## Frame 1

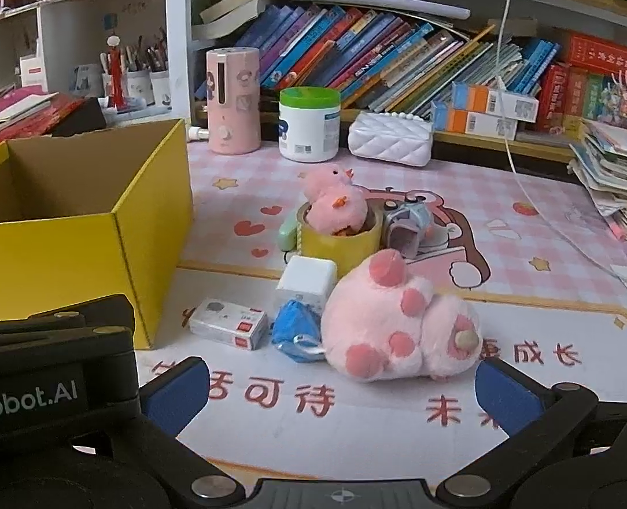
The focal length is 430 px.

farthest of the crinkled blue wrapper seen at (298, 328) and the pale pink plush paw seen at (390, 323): the crinkled blue wrapper
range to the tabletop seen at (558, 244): 45.3 centimetres
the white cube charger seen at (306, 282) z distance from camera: 34.6 centimetres
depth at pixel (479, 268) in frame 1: 41.3 centimetres
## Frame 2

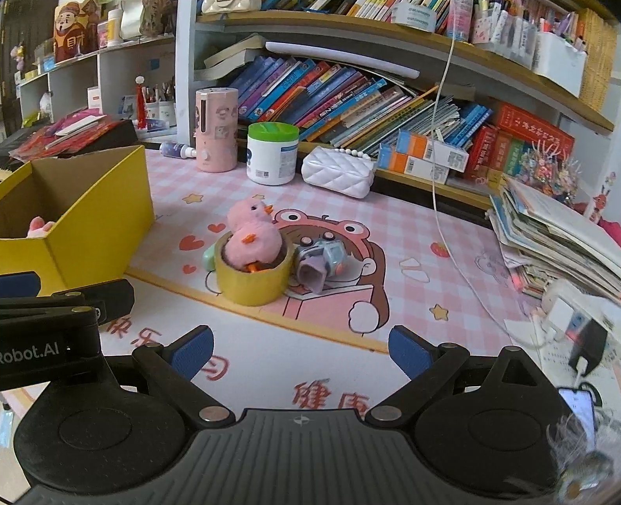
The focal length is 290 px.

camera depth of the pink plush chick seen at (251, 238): 27.5 centimetres
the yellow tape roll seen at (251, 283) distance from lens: 27.6 centimetres
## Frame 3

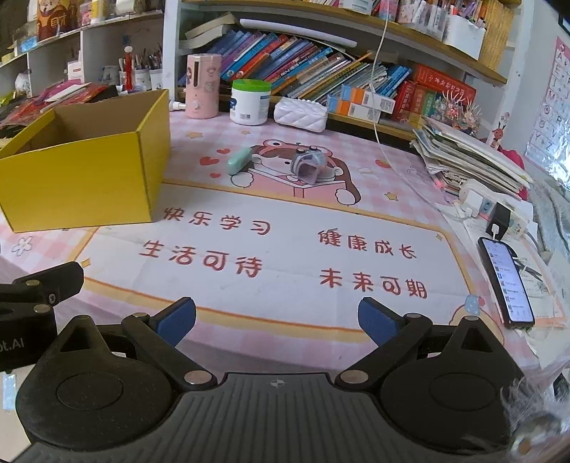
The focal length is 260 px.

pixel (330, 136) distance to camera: 59.7 centimetres
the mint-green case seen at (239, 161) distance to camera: 39.7 centimetres
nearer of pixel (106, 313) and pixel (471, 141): pixel (106, 313)
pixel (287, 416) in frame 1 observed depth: 26.8 centimetres
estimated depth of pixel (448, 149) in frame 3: 44.4 centimetres
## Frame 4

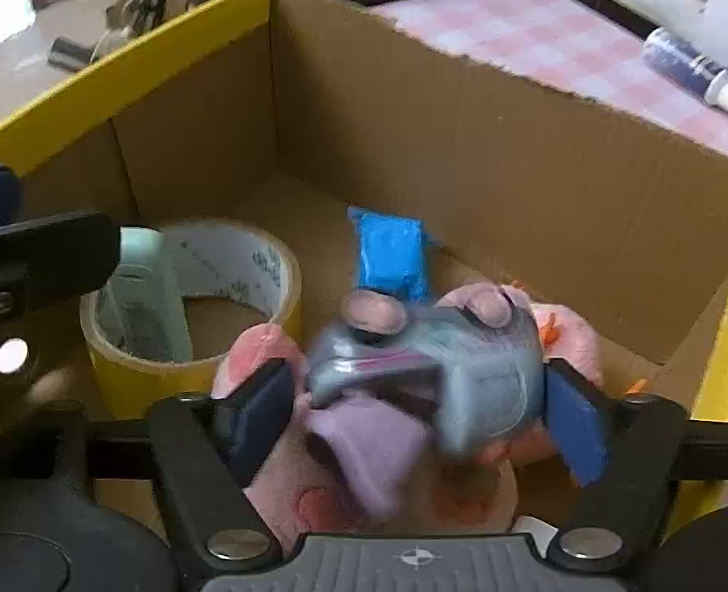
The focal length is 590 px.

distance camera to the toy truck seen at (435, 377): 12.0 centimetres
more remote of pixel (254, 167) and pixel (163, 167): pixel (254, 167)
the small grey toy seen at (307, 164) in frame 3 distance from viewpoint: 39.7 centimetres
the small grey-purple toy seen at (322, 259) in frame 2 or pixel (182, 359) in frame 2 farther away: the small grey-purple toy seen at (322, 259) in frame 2
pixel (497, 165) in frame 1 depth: 68.8 centimetres
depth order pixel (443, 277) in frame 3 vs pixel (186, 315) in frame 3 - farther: pixel (443, 277) in frame 3
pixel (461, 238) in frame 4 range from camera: 27.6 centimetres
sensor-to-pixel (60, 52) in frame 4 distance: 129.1 centimetres
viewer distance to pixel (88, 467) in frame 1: 5.7 centimetres
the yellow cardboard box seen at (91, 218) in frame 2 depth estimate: 21.9 centimetres
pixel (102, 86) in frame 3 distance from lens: 60.2 centimetres
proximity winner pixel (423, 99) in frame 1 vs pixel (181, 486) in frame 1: pixel (181, 486) in frame 1
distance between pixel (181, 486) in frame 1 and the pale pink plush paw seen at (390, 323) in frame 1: 21.2 centimetres
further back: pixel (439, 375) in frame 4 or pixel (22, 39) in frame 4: pixel (22, 39) in frame 4
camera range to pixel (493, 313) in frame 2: 31.9 centimetres
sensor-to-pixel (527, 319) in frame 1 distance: 34.5 centimetres
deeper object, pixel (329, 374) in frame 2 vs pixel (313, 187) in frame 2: pixel (313, 187) in frame 2
